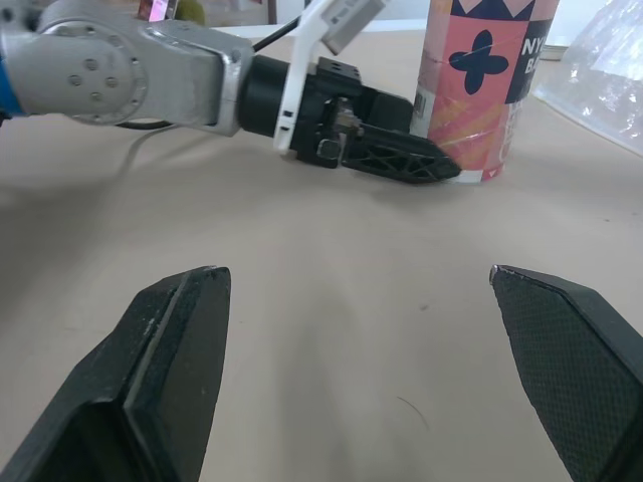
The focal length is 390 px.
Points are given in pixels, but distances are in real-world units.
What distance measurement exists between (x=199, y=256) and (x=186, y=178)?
0.260 ft

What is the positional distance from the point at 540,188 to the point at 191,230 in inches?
8.51

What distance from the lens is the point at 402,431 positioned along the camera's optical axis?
125 mm

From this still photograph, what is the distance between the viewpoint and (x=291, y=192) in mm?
237

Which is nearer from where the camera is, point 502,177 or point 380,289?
point 380,289

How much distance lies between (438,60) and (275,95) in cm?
9.5

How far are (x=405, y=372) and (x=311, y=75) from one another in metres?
0.17

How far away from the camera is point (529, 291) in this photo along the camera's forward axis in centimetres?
8.4

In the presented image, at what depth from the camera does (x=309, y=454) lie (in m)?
0.12

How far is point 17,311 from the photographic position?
16.0 centimetres

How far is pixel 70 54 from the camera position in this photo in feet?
0.65

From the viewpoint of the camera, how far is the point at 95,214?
215 mm

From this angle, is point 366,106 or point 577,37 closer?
point 366,106

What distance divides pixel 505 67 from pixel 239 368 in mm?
199

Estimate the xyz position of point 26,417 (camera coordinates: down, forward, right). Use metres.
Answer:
(0.057, 0.126, -0.096)

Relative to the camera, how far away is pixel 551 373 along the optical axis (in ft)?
0.25

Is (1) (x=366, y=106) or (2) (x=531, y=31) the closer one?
(2) (x=531, y=31)

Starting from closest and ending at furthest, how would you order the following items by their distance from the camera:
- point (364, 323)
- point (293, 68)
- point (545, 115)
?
point (364, 323), point (293, 68), point (545, 115)

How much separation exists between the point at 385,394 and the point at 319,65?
190 millimetres

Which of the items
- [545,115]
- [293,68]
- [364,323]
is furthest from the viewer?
[545,115]

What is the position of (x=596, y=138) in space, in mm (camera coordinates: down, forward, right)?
(-86, 324, 228)

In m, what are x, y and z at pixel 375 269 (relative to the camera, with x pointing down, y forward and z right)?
(0.013, 0.186, 0.025)

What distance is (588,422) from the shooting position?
6.6 centimetres
